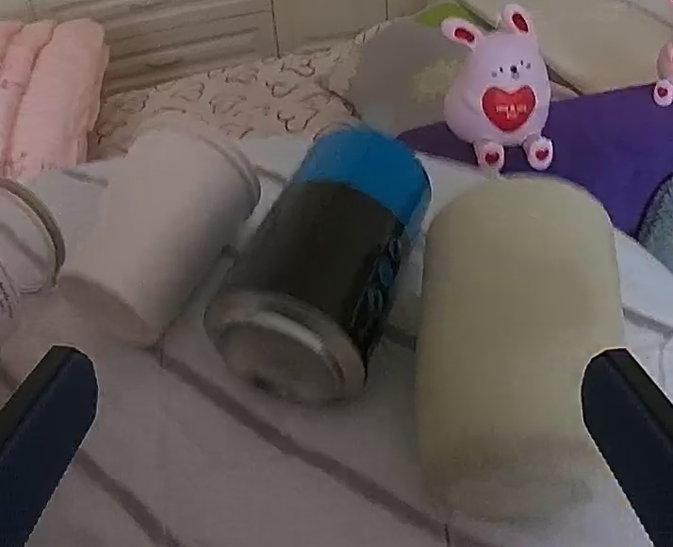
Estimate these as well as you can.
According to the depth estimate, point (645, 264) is 268 millimetres from the camera.
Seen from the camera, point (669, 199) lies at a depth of 605 millimetres.
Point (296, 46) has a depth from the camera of 1871 millimetres.
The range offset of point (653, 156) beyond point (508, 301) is 433 millimetres.
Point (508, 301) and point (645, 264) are 138 millimetres apart.
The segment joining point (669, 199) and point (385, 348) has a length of 528 millimetres.
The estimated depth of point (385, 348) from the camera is 248 millimetres.
